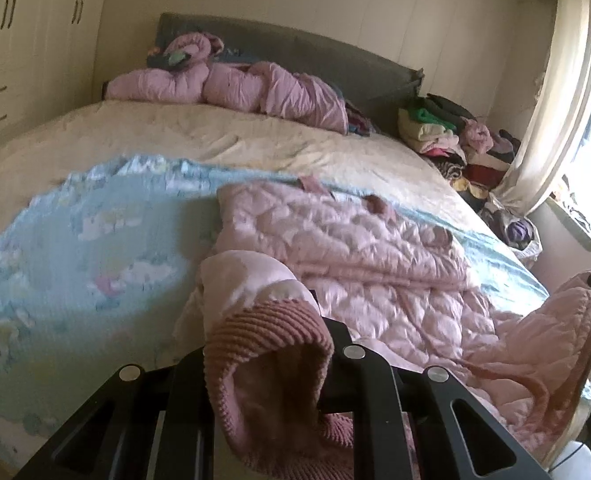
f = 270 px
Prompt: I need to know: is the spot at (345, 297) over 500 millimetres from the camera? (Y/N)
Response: N.

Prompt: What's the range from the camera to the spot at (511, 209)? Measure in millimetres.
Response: Roughly 1509 millimetres.

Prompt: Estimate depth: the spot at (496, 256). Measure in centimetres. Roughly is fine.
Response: Roughly 68 centimetres.

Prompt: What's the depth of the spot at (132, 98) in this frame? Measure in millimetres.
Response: Roughly 1093 millimetres.

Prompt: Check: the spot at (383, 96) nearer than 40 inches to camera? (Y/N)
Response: N.

